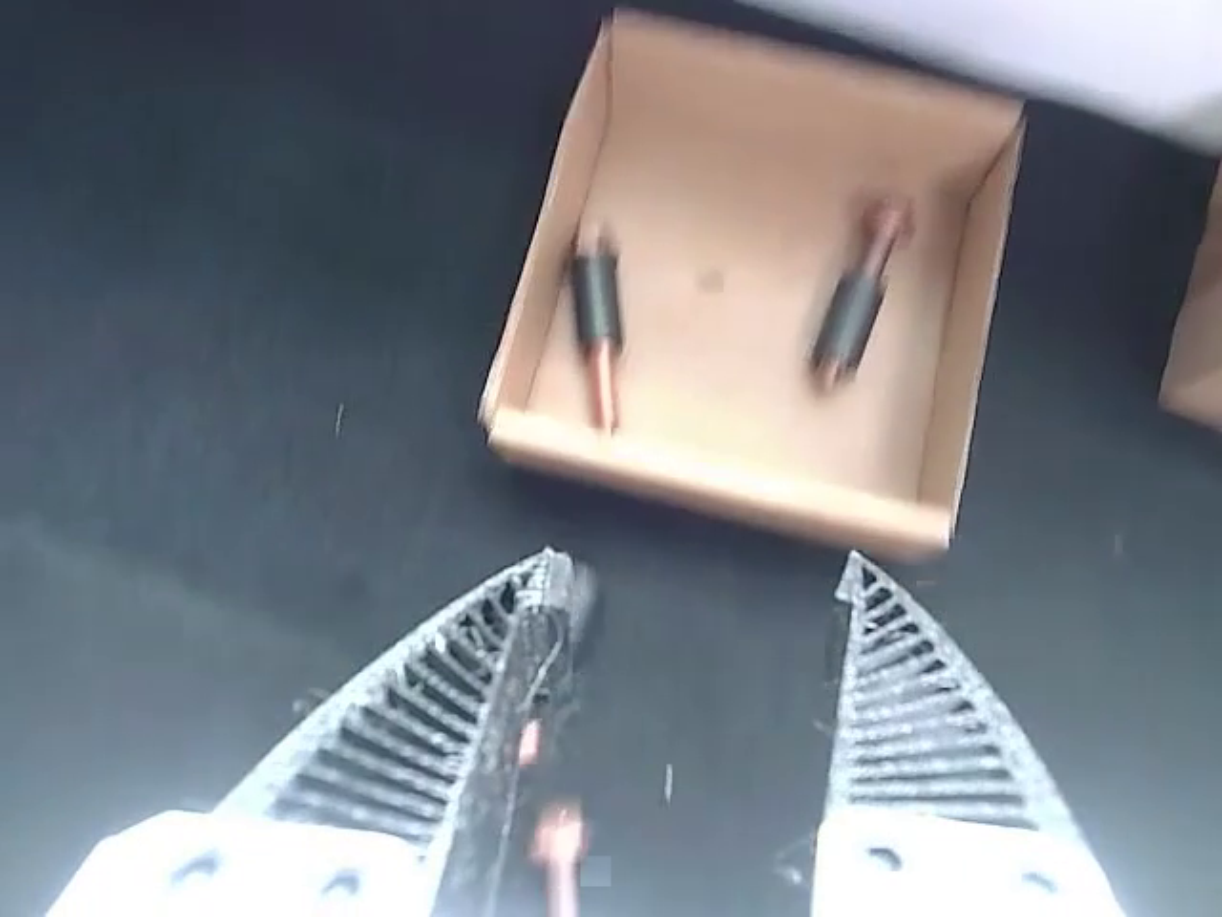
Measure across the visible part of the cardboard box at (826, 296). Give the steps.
Actual size ≈ 16.3 cm
Opposite edges: (537, 224), (985, 337)
Apparent size = √((985 - 537)² + (337 - 224)²) = 462 px
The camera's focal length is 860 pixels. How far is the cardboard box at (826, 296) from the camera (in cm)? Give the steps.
Distance from the camera = focal length × actual size / apparent size = 860 × 16.3 / 462 = 30.3 cm
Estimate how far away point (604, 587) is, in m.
0.317
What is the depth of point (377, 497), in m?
0.326
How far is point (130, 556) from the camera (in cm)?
32.0
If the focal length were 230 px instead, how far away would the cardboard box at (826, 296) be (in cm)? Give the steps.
Distance from the camera = focal length × actual size / apparent size = 230 × 16.3 / 462 = 8.1 cm
